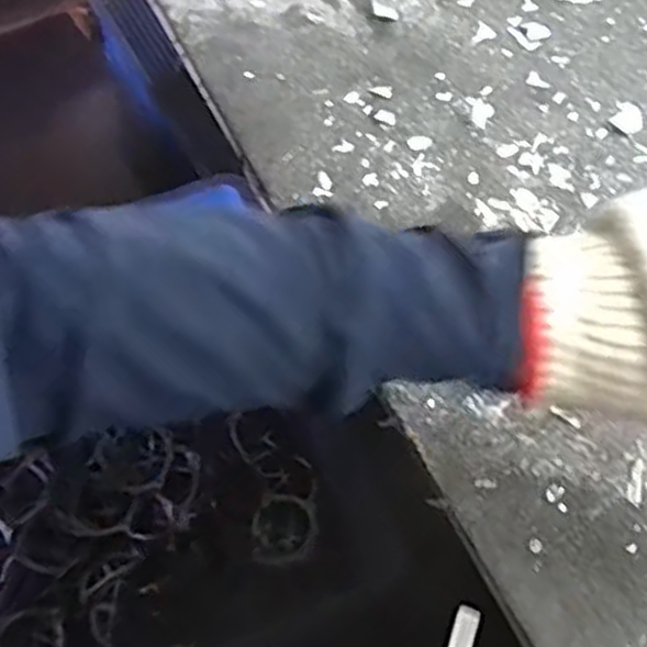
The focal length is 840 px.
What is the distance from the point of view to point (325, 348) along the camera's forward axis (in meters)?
0.34

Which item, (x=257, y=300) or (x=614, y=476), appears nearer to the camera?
(x=257, y=300)

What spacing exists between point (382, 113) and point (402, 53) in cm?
5.8

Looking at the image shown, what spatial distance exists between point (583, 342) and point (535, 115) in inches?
9.69

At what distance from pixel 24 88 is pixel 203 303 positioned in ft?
4.44

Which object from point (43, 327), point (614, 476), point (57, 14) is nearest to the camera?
point (43, 327)

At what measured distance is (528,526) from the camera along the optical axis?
0.42 metres

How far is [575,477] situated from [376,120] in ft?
0.82

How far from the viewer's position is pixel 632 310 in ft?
1.11

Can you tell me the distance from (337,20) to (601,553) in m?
0.38

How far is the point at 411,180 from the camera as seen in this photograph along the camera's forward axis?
51.2 centimetres

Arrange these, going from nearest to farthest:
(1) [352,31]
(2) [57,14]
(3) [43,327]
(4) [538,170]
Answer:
(3) [43,327] → (4) [538,170] → (1) [352,31] → (2) [57,14]

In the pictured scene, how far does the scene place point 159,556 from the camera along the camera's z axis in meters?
1.10

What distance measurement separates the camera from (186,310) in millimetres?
326

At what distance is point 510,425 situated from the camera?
441 millimetres

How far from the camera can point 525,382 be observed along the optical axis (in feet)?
1.14

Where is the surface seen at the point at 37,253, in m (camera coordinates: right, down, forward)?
(-0.102, -0.026, 0.312)

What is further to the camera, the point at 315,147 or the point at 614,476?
the point at 315,147

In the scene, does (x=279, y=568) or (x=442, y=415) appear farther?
(x=279, y=568)

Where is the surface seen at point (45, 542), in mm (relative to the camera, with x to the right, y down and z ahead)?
(-332, 258, 1098)

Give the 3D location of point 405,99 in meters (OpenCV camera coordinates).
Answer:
(0.055, -0.149, 0.541)

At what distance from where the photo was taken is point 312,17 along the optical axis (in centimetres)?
57.6

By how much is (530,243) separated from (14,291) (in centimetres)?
20.0
